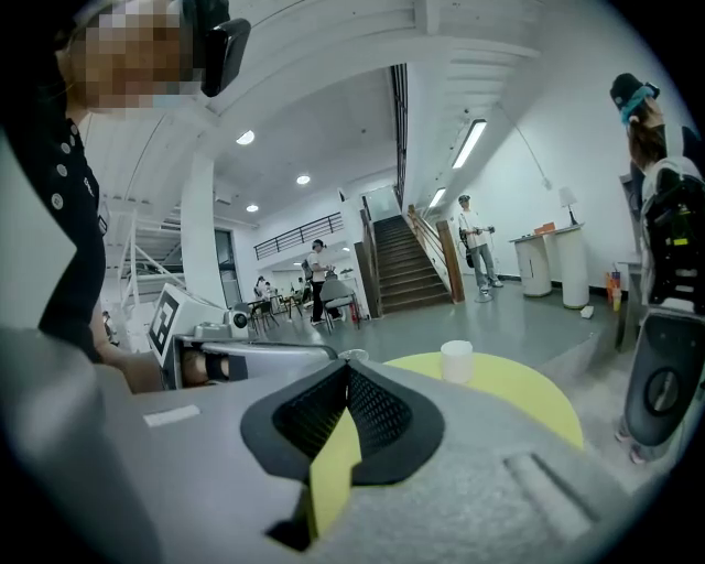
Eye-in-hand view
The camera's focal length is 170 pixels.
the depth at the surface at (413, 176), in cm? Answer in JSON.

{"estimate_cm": 280.4}

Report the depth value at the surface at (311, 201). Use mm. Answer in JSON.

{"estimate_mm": 6761}

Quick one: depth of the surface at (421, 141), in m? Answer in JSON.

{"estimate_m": 1.836}

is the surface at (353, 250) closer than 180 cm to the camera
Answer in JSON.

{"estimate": false}

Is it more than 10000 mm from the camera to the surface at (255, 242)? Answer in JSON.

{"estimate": false}

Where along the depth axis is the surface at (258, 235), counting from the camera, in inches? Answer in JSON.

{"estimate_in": 279.5}

